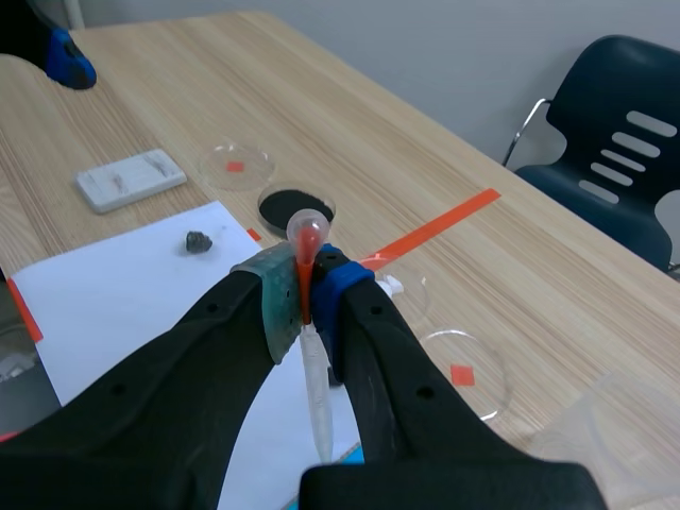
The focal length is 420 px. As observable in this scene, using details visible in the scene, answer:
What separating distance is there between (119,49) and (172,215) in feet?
1.378

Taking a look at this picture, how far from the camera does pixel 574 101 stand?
977mm

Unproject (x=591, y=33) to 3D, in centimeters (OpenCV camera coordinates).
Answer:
(56.7, -50.9, 95.1)

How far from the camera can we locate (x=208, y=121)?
1.904 feet

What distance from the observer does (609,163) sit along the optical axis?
3.346 ft

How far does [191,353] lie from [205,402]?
0.43 inches

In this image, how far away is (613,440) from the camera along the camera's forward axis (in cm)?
35.4

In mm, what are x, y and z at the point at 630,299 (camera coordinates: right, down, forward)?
(326, 54, 472)

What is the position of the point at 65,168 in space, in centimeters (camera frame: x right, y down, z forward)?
(-32.5, -9.7, 47.4)

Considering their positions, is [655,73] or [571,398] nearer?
[571,398]

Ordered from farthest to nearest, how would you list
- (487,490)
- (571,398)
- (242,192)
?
1. (242,192)
2. (571,398)
3. (487,490)

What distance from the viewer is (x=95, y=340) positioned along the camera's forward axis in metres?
0.342

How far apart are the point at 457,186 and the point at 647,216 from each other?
0.774 metres

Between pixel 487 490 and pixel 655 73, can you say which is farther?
pixel 655 73

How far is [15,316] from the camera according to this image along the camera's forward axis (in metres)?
0.356

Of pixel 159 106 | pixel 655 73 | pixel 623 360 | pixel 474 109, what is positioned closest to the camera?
pixel 623 360

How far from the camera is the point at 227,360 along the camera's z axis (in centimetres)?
8.4

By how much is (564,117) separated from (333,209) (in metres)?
0.807

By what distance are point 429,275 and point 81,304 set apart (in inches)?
13.22

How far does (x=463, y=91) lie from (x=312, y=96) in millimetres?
637

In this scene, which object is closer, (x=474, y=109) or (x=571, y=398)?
(x=571, y=398)

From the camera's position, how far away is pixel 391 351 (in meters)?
0.076

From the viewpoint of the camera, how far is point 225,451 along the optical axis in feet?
0.279
